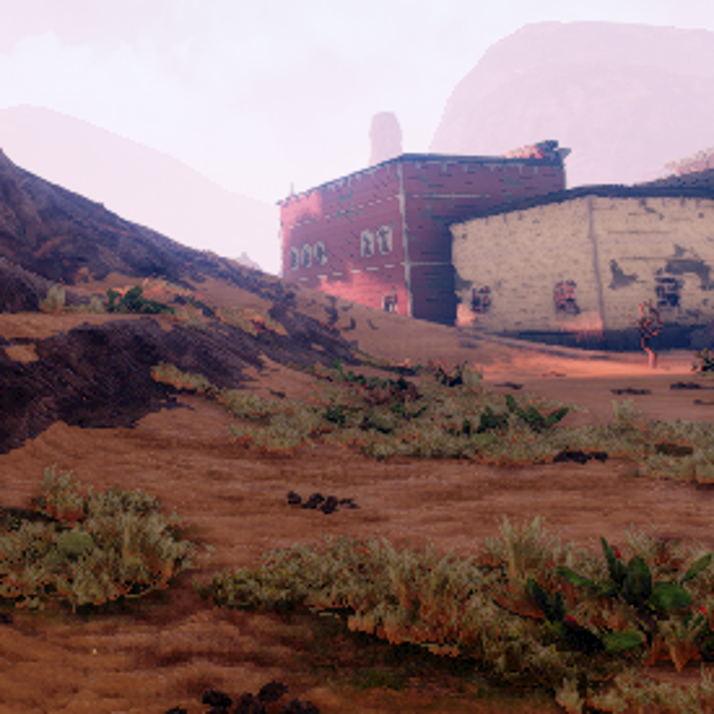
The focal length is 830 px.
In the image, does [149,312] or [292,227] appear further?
[292,227]

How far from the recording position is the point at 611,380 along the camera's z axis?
2201 centimetres

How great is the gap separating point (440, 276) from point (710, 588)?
46.2 m

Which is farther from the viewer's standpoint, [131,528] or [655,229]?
[655,229]

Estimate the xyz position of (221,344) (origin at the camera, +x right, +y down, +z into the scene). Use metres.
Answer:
(-2.79, -0.30, 16.81)

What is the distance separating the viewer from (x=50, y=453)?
809cm

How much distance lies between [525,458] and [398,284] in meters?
41.2

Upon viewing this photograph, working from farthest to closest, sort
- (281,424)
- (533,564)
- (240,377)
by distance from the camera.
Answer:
(240,377), (281,424), (533,564)

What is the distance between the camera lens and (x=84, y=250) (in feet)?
82.6

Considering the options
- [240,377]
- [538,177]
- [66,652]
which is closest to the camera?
[66,652]

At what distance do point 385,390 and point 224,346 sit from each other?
3.31 m

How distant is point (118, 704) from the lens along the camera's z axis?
3.48 metres

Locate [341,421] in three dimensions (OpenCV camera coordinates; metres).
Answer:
(-0.31, 0.81, 11.89)

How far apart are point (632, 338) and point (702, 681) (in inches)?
1548

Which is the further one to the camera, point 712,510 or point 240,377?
point 240,377

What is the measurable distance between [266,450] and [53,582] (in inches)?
207

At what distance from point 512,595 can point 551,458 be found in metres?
5.26

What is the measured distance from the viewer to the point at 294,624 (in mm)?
4507

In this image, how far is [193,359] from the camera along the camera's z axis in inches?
545

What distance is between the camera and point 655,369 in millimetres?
25900

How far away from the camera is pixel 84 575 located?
4878 mm

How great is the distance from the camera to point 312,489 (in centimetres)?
787

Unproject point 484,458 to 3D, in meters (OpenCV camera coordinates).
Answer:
(1.23, 0.99, 9.68)
